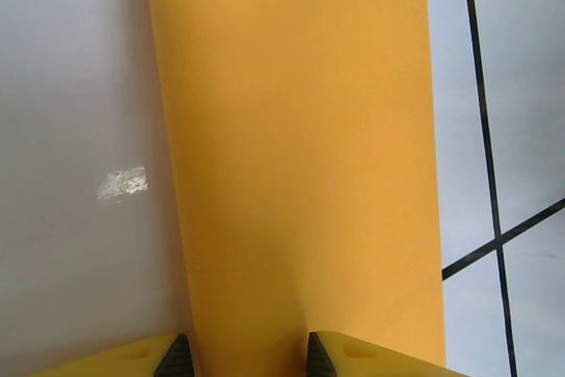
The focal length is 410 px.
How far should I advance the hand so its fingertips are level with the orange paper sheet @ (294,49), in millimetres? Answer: 32mm
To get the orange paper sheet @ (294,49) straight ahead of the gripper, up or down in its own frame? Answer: up
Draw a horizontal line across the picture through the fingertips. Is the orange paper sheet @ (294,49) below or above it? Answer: above
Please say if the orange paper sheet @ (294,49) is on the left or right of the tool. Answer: right
